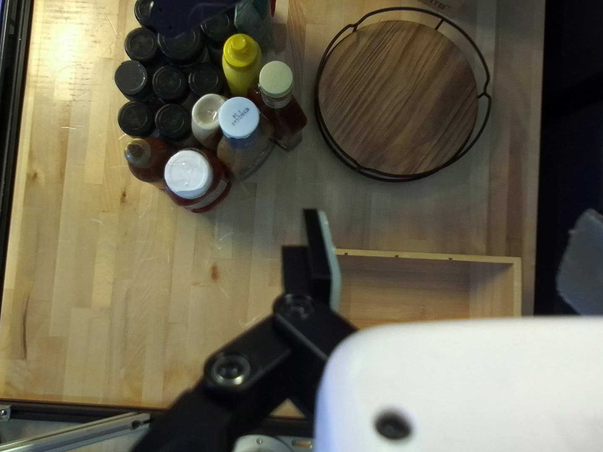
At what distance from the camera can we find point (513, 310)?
0.531 m

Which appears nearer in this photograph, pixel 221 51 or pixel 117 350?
pixel 221 51

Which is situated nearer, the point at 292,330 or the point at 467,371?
the point at 467,371

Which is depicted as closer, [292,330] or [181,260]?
[292,330]

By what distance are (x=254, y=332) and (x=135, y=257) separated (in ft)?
1.836

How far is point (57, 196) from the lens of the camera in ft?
2.035

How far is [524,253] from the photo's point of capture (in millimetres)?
661

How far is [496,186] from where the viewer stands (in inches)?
26.10

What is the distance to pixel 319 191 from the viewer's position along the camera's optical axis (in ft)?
2.120

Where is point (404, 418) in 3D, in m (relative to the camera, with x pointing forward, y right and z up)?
(0.074, 0.017, -0.032)

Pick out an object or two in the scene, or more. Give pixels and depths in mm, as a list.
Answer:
- white lid (190, 174): 485 mm

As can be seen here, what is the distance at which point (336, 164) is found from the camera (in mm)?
649

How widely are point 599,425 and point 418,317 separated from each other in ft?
1.945

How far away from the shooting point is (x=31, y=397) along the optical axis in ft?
1.988

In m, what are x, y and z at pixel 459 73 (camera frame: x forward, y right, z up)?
(0.640, 0.224, 0.219)

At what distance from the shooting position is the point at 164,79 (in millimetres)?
529

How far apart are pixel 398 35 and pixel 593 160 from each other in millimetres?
424

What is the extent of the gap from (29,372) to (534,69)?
86.1 cm
